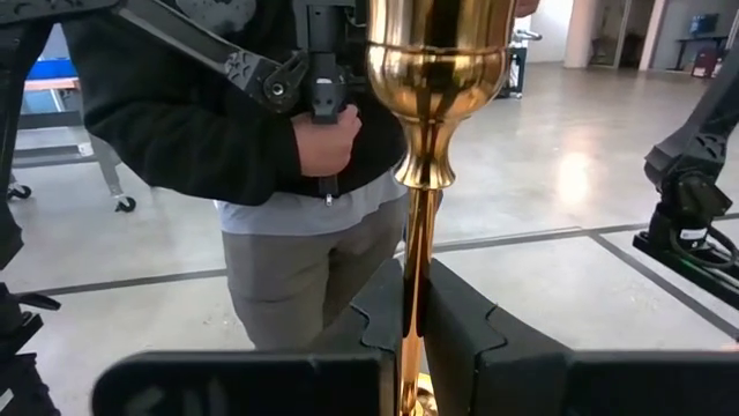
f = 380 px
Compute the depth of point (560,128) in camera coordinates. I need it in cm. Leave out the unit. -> 409.6
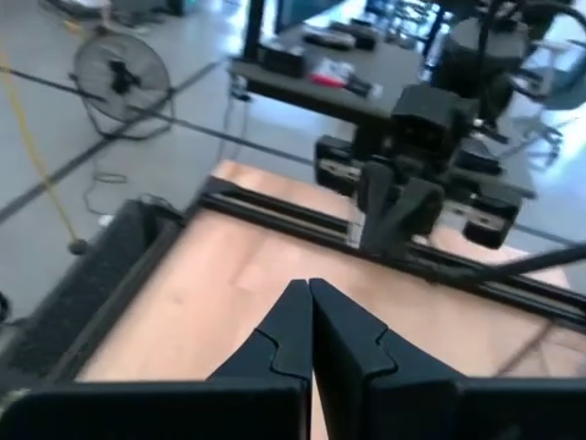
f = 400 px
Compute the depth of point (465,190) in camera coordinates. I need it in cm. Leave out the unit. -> 34.5
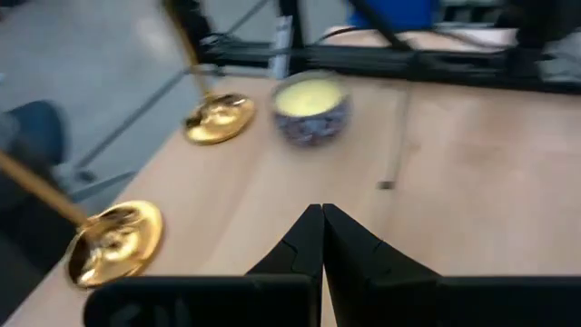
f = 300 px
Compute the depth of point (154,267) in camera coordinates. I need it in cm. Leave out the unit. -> 18.9
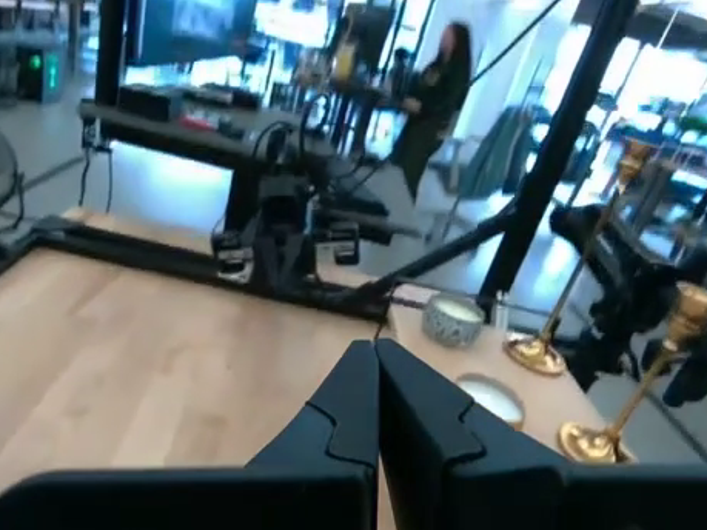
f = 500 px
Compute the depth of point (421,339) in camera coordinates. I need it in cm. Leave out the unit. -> 52.4
